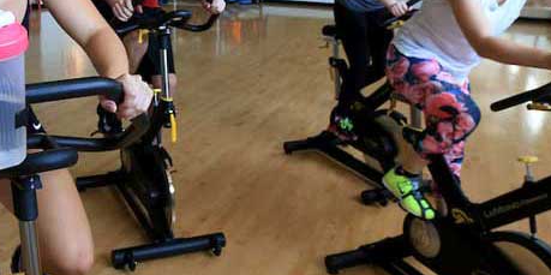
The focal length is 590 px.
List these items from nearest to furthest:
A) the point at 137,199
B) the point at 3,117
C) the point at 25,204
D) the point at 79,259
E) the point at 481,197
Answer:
the point at 3,117
the point at 25,204
the point at 79,259
the point at 137,199
the point at 481,197

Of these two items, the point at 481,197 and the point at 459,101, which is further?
the point at 481,197

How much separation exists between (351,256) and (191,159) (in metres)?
1.45

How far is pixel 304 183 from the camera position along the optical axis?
361 centimetres

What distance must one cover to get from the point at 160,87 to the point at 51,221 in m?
1.57

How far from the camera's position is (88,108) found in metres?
4.71

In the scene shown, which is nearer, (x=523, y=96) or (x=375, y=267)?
(x=523, y=96)

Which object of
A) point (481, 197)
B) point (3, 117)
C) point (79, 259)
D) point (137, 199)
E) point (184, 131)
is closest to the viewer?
point (3, 117)

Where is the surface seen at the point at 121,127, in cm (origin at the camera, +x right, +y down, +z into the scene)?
(-90, -5, 336)

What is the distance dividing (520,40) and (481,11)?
7951 millimetres

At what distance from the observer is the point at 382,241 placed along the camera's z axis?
271 centimetres

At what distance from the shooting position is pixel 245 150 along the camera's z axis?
13.2ft

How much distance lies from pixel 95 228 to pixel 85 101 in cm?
235

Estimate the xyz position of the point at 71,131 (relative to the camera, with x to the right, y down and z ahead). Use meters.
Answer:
(-1.49, -0.04, 4.12)

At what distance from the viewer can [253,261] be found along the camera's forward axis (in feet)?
8.88

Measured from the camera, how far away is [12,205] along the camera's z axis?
1.04 metres

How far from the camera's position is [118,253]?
2526mm

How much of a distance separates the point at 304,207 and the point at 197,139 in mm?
1179

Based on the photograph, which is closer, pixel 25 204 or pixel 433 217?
pixel 25 204

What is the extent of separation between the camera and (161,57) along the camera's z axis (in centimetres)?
262

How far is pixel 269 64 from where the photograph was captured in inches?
270

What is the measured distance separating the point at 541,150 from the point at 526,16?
849cm

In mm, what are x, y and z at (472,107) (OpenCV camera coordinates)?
(708, -117, 2389)
